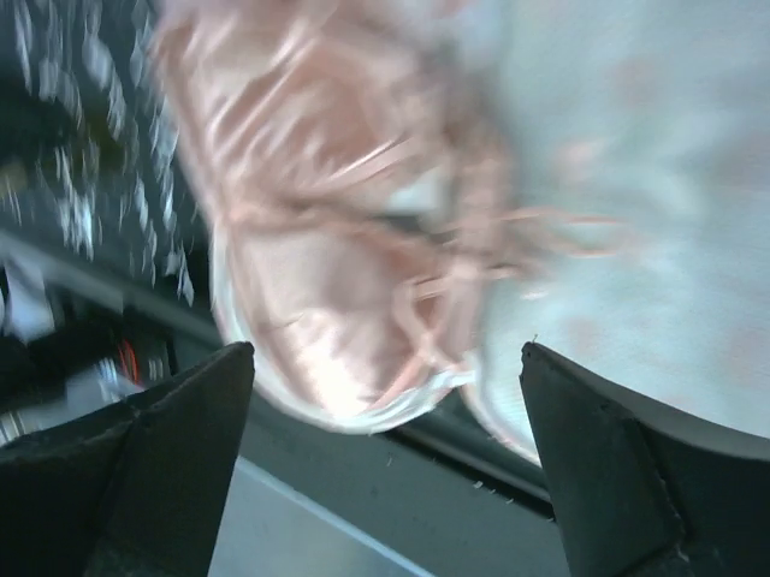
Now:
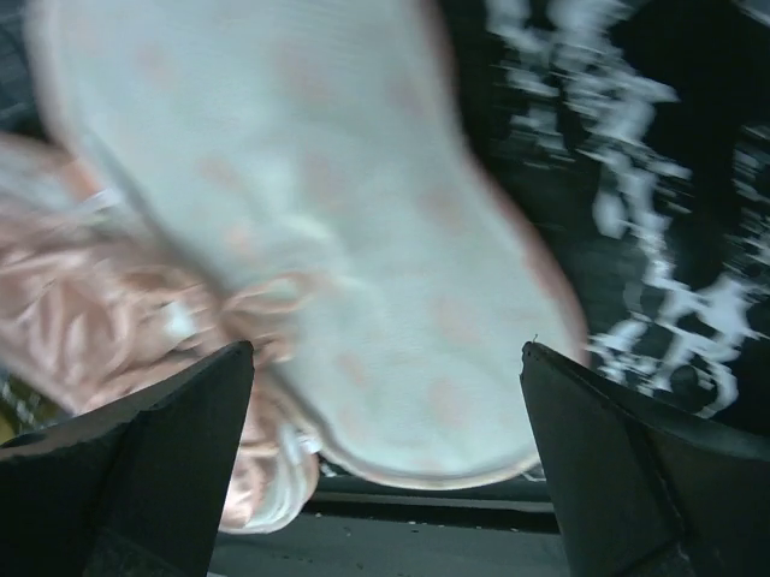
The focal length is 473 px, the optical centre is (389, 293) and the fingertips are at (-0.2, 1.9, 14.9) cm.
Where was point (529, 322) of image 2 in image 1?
out of view
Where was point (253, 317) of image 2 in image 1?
[519, 237]
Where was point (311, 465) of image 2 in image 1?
[439, 397]
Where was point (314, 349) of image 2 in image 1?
[553, 299]
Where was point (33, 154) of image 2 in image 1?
out of view
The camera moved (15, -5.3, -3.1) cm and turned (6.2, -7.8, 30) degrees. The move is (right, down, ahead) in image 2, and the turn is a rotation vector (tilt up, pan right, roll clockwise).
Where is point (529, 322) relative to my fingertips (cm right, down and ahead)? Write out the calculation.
Same point in image 1: out of view, so can't triangulate
Depth ≈ 19.3 cm
Right of the camera = (x - centre x) · depth / focal length = (529 - 389) · 19.3 / 473 = 5.7 cm
Down from the camera = (y - centre y) · depth / focal length = (322 - 293) · 19.3 / 473 = 1.2 cm
Offset = (right, down, depth) - fingertips = (5.7, 1.2, 19.3) - (-0.2, 1.9, 14.9) = (5.9, -0.7, 4.4) cm
Between the fingers? no
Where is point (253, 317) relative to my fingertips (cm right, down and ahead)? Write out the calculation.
Same point in image 1: (519, 237)
Lens distortion: small
With the camera's turn undone = (519, 237) rotated by (-6.2, 7.8, -30) degrees = (552, 209)
Parallax in x = 552 - 253 = 299 px
Pixels from centre = 552 - 389 = 163 px
Depth = (focal length · move right - pixels from centre · move ahead) / parallax = (473 · 15 - 163 · (-3.1)) / 299 = (7095 - (-505.3)) / 299 = 7600.3 / 299 = 25.4 cm
Right of the camera = (x - centre x) · depth / focal length = (253 - 389) · 25.4 / 473 = -7.3 cm
Down from the camera = (y - centre y) · depth / focal length = (317 - 293) · 25.4 / 473 = 1.3 cm
Offset = (right, down, depth) - fingertips = (-7.3, 1.3, 25.4) - (-0.2, 1.9, 14.9) = (-7.1, -0.6, 10.5) cm
Between the fingers? no
